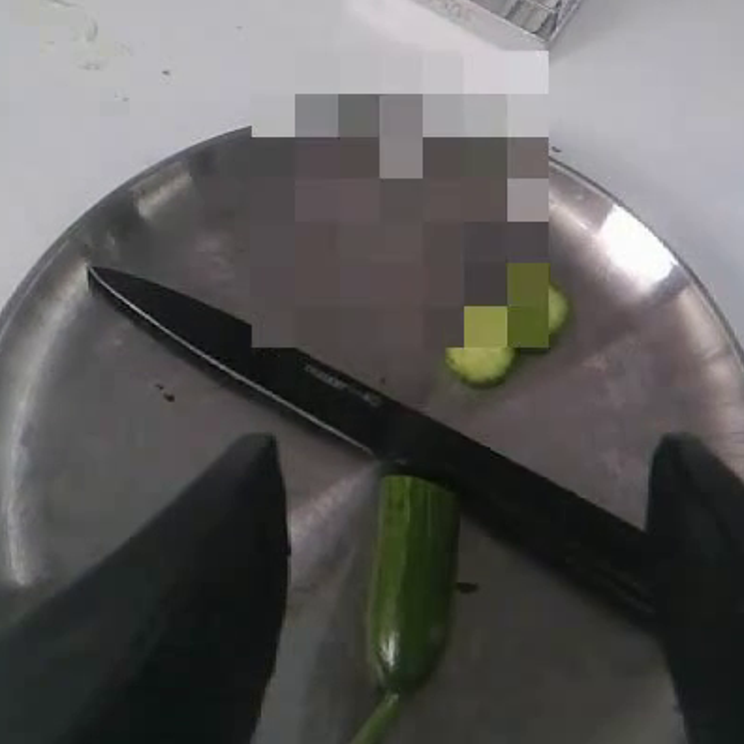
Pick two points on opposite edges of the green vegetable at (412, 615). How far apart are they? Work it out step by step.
Physical size ≈ 2.4 cm
Edges: (368, 610), (450, 620)
Size in the image = √((450 - 368)² + (620 - 610)²) = 83 px
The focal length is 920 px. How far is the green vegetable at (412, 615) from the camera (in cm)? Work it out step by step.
Distance from the camera = focal length × physical size / size in the image = 920 × 2.4 / 83 = 26.6 cm
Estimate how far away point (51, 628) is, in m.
0.074
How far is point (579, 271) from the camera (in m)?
0.365
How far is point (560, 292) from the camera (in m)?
0.347
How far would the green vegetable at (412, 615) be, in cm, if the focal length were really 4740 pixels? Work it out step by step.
Distance from the camera = focal length × physical size / size in the image = 4740 × 2.4 / 83 = 137.1 cm
